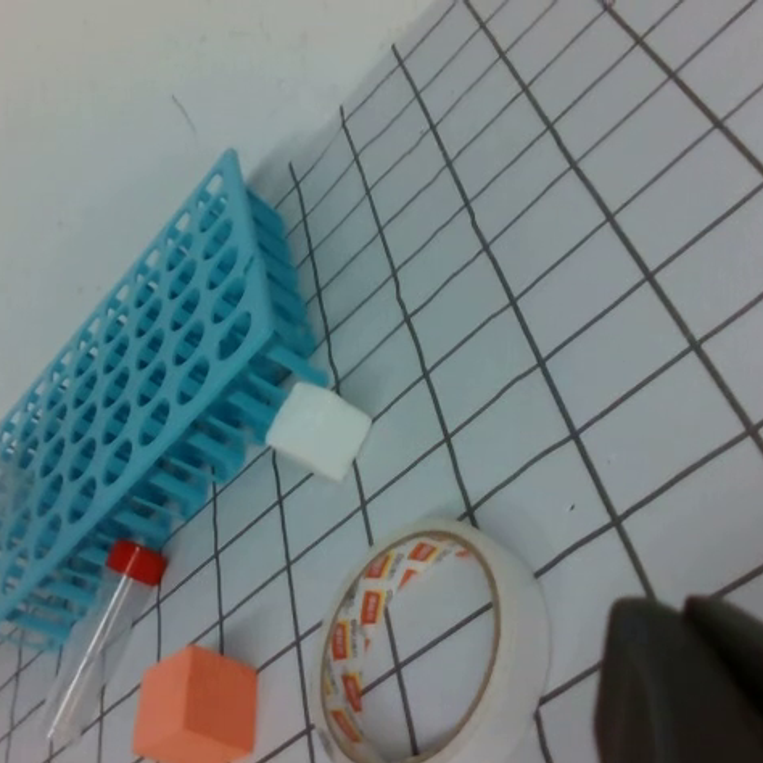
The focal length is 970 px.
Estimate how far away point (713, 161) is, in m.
0.316
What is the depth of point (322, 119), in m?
0.551
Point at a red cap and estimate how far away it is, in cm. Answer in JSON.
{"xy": [144, 564], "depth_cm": 46.1}
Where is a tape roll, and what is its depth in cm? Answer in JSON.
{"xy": [493, 725], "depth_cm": 26.7}
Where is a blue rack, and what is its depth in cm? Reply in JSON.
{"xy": [144, 414], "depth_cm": 45.7}
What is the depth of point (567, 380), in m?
0.321
